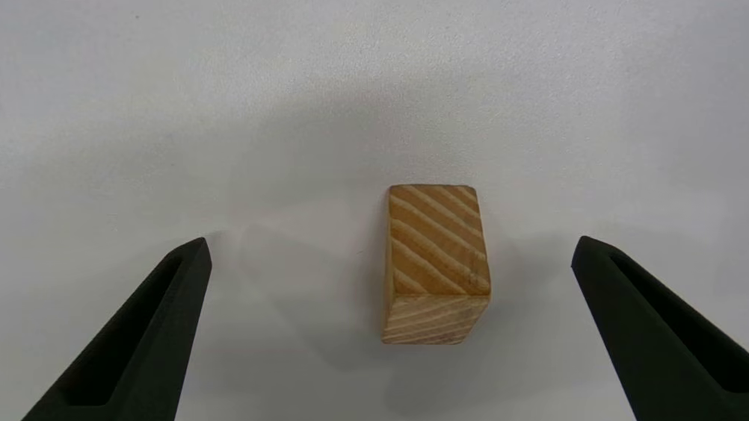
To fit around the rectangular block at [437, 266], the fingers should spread 2.6 cm.
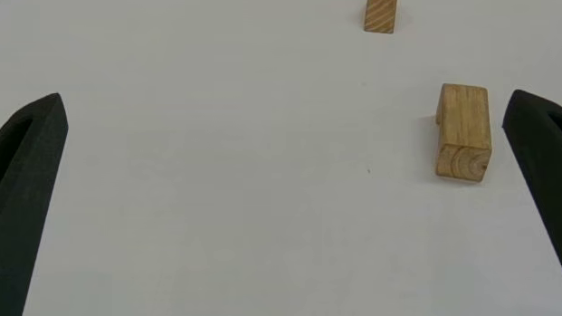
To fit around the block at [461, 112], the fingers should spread 3.1 cm.
